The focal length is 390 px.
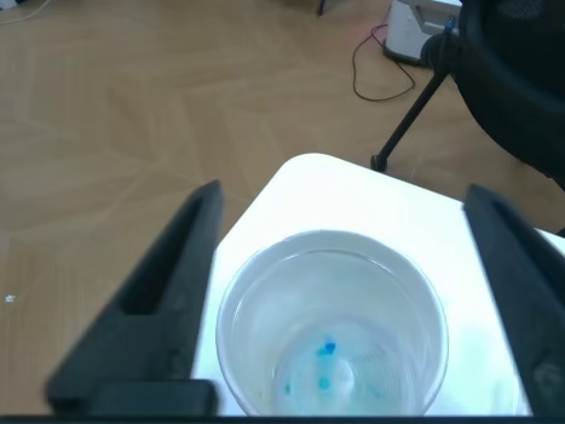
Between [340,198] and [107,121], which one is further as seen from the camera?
[107,121]

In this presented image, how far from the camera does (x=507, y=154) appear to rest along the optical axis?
1304mm

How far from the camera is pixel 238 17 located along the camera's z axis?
1.992 meters

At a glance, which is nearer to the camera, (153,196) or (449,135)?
(153,196)

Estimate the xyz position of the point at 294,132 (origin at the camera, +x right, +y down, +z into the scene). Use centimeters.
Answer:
(4.7, -28.7, 141.5)

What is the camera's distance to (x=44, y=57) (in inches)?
70.81

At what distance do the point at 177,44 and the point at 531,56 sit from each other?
1578mm

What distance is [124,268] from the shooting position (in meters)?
1.083

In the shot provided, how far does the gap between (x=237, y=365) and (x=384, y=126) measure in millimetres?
1399

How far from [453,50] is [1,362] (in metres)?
1.305

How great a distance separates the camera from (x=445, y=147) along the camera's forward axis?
133.2 cm

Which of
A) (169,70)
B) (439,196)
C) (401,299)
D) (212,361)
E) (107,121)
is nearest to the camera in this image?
(401,299)

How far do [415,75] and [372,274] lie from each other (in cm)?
169.0

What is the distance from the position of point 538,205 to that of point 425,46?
2.768 ft

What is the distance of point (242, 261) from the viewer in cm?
24.5

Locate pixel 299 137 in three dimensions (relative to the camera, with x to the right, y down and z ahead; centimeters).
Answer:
(6.4, -26.6, 139.9)

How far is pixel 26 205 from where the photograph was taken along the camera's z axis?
1245 millimetres

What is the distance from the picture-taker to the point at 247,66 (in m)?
1.712

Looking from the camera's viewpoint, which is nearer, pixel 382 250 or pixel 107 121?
pixel 382 250

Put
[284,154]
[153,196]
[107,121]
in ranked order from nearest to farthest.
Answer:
[153,196], [284,154], [107,121]

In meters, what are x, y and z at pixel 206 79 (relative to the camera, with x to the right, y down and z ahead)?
(-0.314, -0.553, 1.653)

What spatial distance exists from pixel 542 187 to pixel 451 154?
0.304m

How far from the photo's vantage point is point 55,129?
1.482 meters
